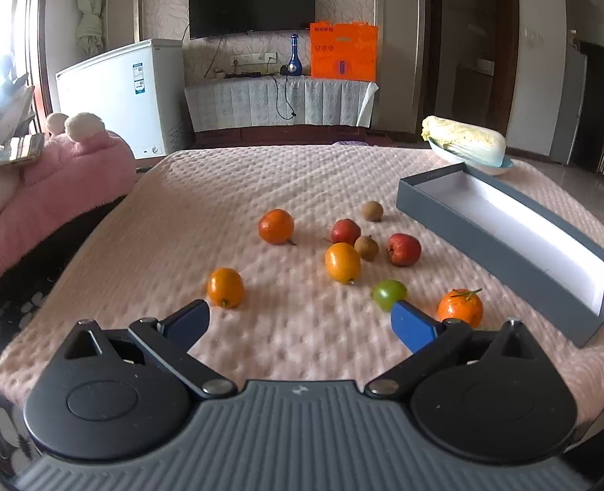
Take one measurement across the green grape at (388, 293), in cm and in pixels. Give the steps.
True span ≈ 2.7 cm
Edges: (377, 304), (401, 282)
Apparent span = √((401 − 377)² + (304 − 282)²) = 33 px
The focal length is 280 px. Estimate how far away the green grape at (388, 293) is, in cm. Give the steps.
Distance from the camera = focal length × true span / apparent span = 280 × 2.7 / 33 = 22.9 cm
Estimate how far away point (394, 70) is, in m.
1.813
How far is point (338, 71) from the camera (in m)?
1.530
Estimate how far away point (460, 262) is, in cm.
27.3
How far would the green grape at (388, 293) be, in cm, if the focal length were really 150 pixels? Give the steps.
Distance from the camera = focal length × true span / apparent span = 150 × 2.7 / 33 = 12.3 cm
